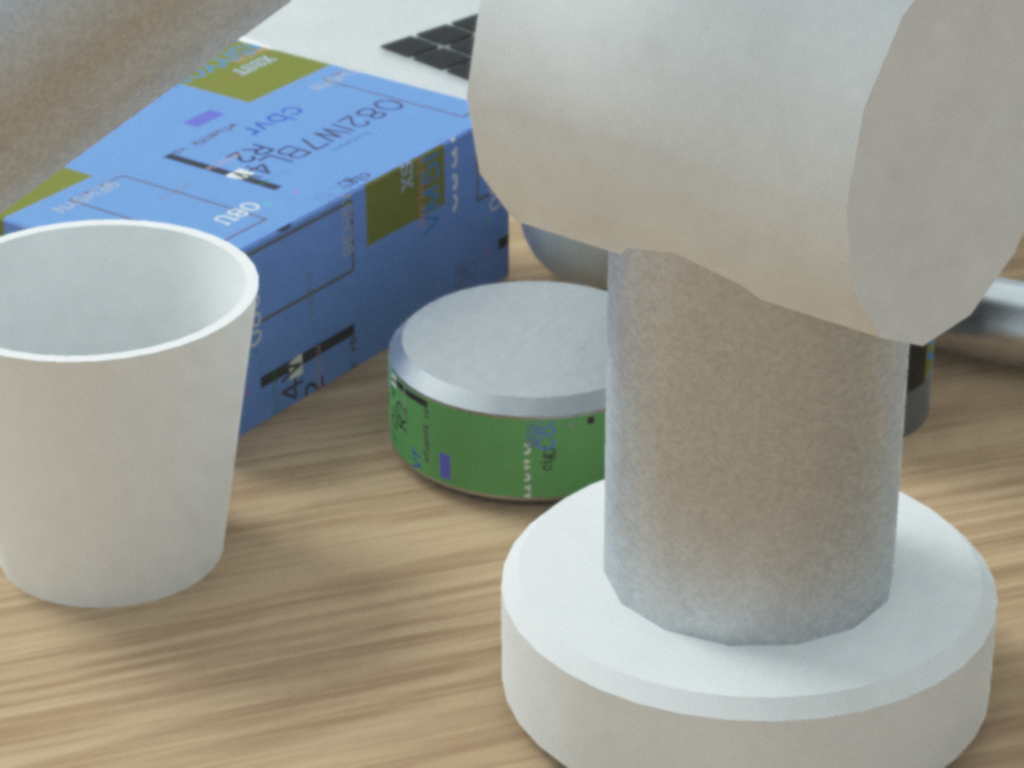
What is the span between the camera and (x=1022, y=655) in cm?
74.6

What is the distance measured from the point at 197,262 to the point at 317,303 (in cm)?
8.4

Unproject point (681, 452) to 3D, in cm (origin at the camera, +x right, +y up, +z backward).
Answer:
(4.0, -1.6, -66.8)

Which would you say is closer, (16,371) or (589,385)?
(16,371)

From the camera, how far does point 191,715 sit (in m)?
0.72

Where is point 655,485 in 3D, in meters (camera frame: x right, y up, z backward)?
(0.034, -0.024, -0.677)

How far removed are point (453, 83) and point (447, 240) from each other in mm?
176

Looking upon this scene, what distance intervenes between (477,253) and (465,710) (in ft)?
0.81

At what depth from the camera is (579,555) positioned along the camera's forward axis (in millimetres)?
723

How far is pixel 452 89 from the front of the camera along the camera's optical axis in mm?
1075

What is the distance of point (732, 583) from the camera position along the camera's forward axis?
67.7 centimetres

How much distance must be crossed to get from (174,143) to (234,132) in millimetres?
20

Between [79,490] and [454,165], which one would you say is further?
[454,165]

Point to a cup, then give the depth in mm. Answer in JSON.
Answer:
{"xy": [118, 423], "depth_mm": 732}

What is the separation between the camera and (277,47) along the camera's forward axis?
3.658ft

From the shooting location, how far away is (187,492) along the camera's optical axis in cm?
75.7

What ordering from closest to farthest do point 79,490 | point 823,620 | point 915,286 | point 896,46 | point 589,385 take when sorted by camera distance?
1. point 896,46
2. point 915,286
3. point 823,620
4. point 79,490
5. point 589,385

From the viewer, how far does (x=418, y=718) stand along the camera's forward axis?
72.0 cm
